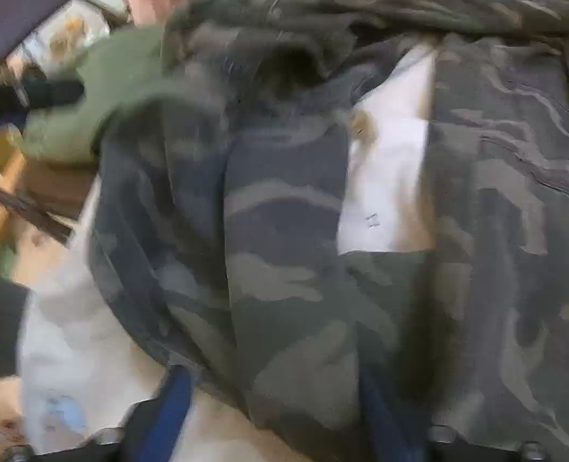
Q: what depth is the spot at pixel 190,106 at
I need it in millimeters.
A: approximately 190 mm
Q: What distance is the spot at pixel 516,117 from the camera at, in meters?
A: approximately 0.191 m
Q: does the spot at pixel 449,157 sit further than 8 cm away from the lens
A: yes
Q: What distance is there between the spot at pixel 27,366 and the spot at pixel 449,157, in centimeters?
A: approximately 32.1 cm
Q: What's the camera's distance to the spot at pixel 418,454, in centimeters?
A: approximately 6.7 cm
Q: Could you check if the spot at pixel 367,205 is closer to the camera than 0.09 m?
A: no
